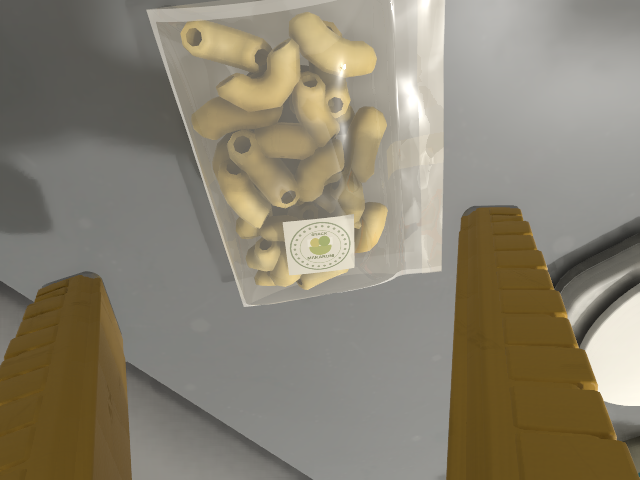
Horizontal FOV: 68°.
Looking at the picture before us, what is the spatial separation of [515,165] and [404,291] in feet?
0.291

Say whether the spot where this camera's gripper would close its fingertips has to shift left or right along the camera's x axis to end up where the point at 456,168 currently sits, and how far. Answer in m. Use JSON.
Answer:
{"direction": "right", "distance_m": 0.076}

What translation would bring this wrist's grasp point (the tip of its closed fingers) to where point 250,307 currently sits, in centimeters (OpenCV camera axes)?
(-2.7, 2.5, 9.5)

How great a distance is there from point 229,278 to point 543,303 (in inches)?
7.03

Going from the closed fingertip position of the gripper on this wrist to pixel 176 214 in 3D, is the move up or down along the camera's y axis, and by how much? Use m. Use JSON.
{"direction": "up", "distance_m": 0.024}

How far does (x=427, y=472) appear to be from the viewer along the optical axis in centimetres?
38.7

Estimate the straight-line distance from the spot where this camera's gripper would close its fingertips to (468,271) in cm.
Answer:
6.8

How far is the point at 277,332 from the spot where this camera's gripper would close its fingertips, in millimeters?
117

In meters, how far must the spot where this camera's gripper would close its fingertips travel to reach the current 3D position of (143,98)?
0.094

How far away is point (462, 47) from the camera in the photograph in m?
0.191

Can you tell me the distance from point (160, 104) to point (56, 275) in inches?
4.29

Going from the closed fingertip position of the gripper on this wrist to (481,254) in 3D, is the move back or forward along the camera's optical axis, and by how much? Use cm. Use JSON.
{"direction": "back", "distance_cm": 4.3}

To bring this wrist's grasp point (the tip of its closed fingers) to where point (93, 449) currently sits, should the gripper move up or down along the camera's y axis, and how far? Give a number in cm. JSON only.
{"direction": "down", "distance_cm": 2.4}

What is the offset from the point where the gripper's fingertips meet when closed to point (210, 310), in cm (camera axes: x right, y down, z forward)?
(-4.9, 2.7, 9.4)

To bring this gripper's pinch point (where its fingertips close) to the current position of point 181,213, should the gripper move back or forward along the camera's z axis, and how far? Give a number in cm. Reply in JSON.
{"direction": "forward", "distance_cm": 5.6}

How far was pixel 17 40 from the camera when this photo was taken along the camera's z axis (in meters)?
0.175

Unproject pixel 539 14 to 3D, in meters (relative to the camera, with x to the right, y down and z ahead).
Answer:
(0.086, -0.088, 0.186)

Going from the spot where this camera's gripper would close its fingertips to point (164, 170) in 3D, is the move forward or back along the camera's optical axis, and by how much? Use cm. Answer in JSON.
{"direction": "forward", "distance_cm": 4.3}

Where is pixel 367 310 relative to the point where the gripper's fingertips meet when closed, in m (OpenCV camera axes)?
(0.039, 0.028, 0.105)

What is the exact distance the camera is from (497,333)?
3.60 inches
